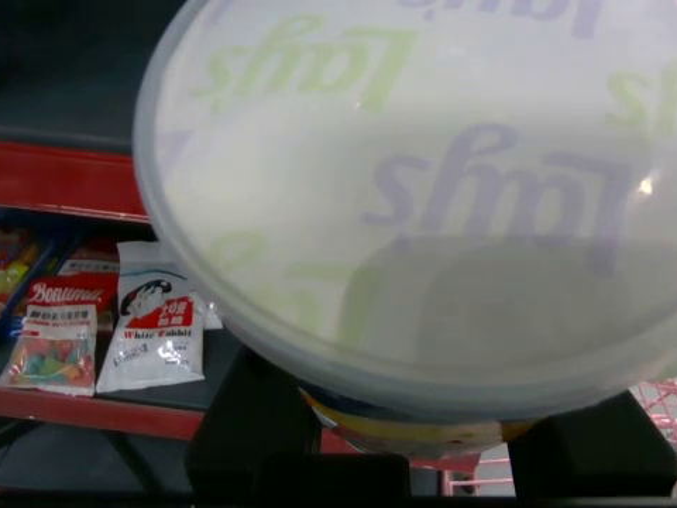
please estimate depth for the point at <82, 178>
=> The camera is 27.2 centimeters from the point at <82, 178>.
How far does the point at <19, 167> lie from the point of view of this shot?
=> It's about 27.7 centimeters away.
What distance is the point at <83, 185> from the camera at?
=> Depth: 27.3 centimeters.
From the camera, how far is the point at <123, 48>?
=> Close to 36.6 centimeters.
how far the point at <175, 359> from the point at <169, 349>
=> Roughly 1.6 centimeters.
